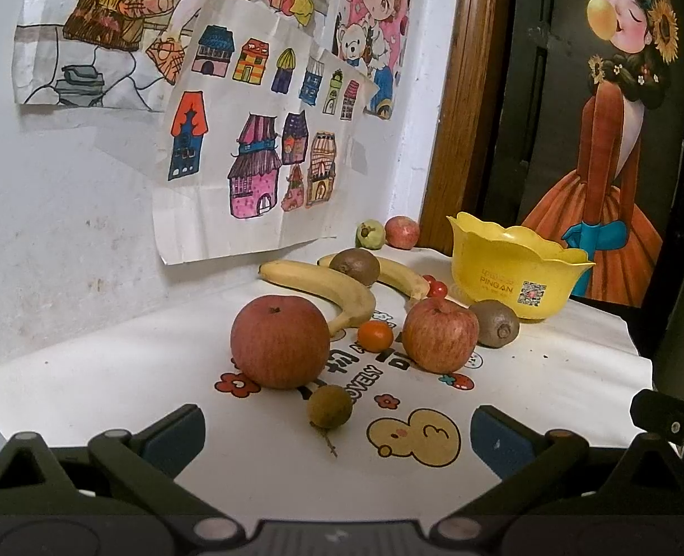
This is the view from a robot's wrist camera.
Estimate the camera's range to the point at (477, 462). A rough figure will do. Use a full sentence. From the lens, the point at (477, 462) is about 0.24m away.
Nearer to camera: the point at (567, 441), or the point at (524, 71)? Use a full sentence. Of the point at (567, 441) and the point at (524, 71), the one in front from the camera's view is the point at (567, 441).
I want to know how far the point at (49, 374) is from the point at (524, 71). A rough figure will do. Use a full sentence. Between the point at (49, 374) and the point at (524, 71), the distance is 1.10m.
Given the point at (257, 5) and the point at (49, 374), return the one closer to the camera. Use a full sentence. Comparing the point at (257, 5) with the point at (49, 374), the nearer to the camera is the point at (49, 374).
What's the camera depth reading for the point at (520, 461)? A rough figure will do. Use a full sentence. Relative to the camera, the point at (520, 461) sits at a depth of 0.10m.
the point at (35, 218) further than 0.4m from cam no
